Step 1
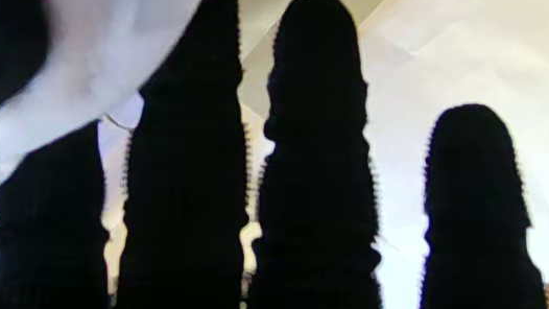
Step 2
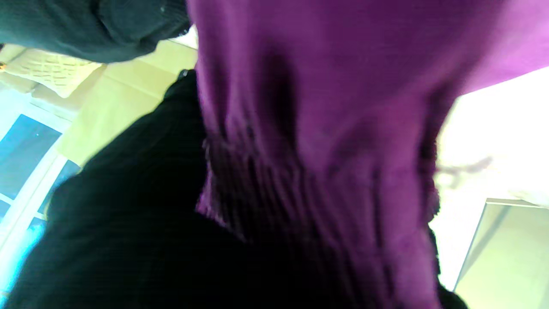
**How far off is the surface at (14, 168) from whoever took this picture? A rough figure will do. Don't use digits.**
Twenty-seven inches

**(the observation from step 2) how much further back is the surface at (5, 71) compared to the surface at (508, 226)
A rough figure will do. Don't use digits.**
Twelve inches

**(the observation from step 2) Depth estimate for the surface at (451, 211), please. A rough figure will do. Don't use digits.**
Eighteen inches

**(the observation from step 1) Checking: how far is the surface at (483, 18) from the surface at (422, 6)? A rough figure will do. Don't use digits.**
Two inches

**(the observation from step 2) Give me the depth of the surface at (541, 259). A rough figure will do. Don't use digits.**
Sixteen inches

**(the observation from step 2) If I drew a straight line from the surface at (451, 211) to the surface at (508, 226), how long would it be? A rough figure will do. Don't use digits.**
Three inches

